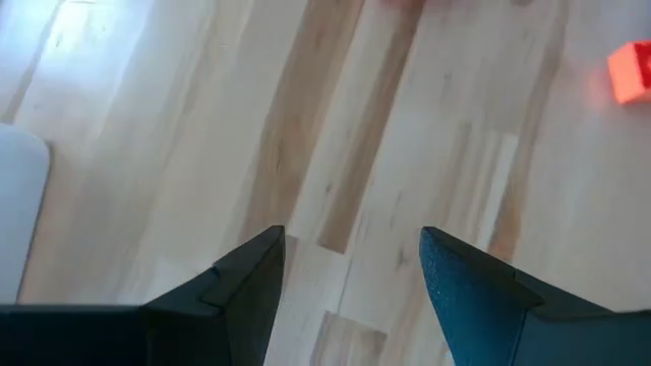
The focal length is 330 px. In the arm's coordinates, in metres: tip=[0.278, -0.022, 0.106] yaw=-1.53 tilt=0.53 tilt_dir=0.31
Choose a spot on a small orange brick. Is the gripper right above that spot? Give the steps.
Small orange brick: pixel (629, 61)
Spot straight below the gripper: (371, 241)
Error right in the picture ~ 0.159 m
Error up in the picture ~ 0.108 m
Picture right, in the arm's axes = (cos(yaw), sin(yaw)) = (cos(-1.53), sin(-1.53)) = (0.041, -0.999)
Picture up, in the arm's axes = (-sin(yaw), cos(yaw)) = (0.999, 0.041)
Move = error right * picture right + error up * picture up = 0.159 * (0.041, -0.999) + 0.108 * (0.999, 0.041) = (0.114, -0.154) m
New position = tip + move = (0.278, -0.022) + (0.114, -0.154) = (0.392, -0.176) m
Length of the move = sqrt(0.114**2 + (-0.154)**2) = 0.192 m
Lined up (within 0.02 m)? 0.192 >= 0.02, so no
